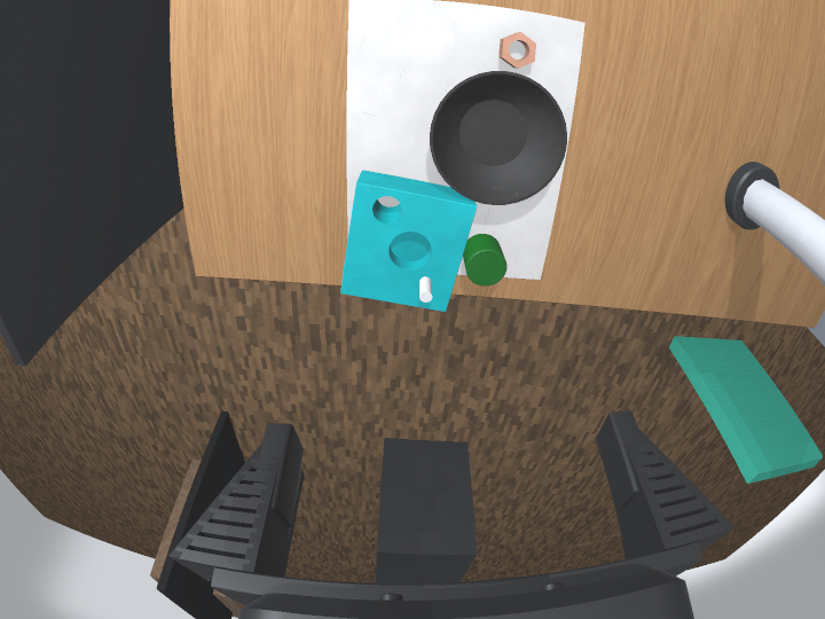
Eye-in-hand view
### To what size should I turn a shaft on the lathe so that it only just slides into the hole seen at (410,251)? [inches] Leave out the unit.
1.7

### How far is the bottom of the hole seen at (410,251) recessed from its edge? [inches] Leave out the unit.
0.8

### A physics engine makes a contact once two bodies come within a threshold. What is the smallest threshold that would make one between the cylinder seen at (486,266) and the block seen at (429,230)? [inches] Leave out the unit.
0.3

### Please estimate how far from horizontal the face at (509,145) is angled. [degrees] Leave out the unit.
0

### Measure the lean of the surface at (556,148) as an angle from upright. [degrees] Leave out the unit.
26

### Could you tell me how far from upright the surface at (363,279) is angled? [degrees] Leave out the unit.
90

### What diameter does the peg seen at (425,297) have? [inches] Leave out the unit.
0.5

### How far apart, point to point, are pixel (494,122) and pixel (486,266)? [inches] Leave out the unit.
6.0

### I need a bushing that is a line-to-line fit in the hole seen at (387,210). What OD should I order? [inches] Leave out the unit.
1.1

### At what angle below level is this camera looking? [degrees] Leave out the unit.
55

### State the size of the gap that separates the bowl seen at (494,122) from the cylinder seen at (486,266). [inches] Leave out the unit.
1.9

